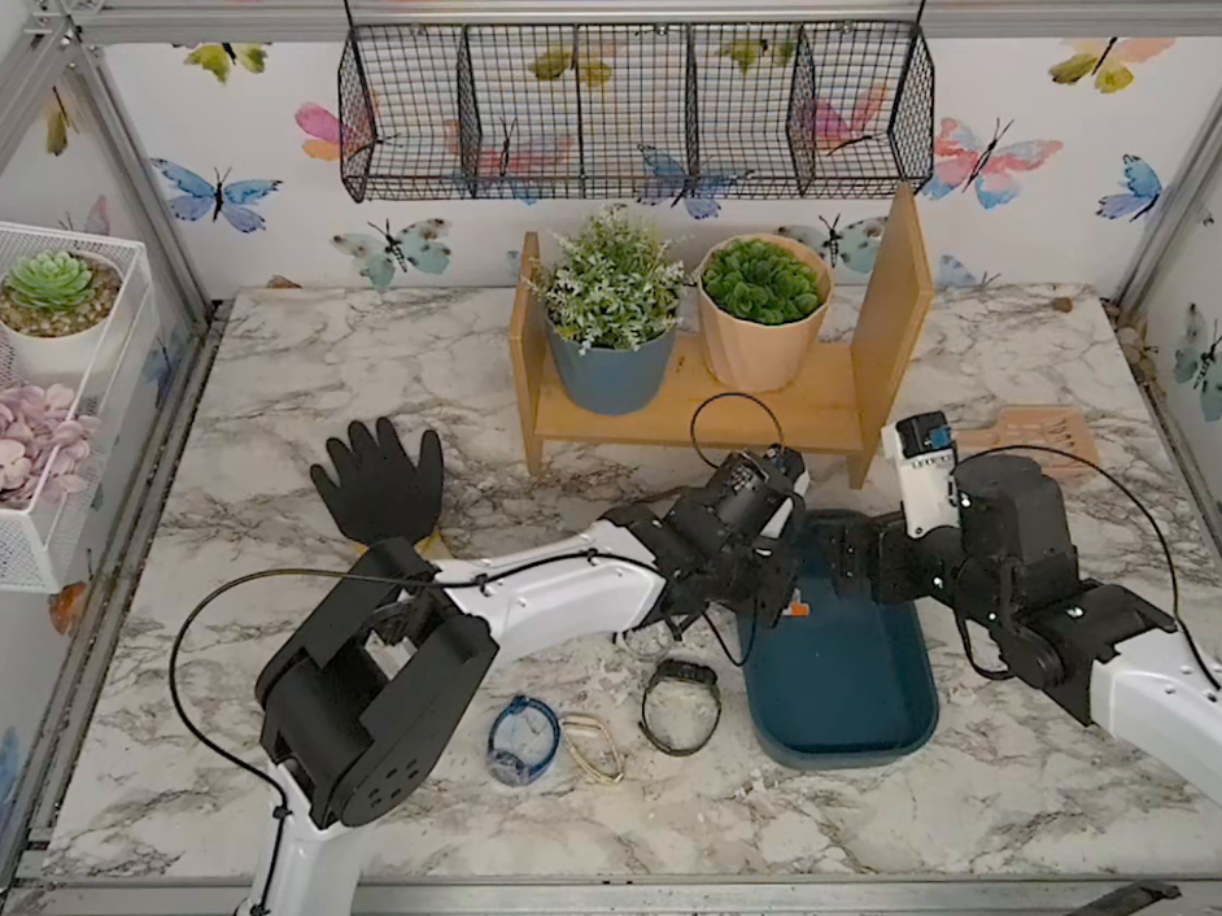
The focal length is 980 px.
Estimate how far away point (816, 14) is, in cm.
94.3
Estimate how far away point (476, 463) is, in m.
1.08
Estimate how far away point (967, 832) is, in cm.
83.7
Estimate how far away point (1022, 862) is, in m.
0.82
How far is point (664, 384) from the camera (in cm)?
104.8
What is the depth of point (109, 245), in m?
0.77
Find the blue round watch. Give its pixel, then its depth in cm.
(524, 733), 89.0 cm
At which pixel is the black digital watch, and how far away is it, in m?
(686, 668), 0.874 m
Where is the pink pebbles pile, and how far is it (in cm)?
(17, 441), 63.4 cm
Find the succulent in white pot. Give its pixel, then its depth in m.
(51, 309), 0.726 m
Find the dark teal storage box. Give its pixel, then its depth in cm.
(873, 698), 90.1 cm
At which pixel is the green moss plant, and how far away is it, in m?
(758, 280), 0.981 m
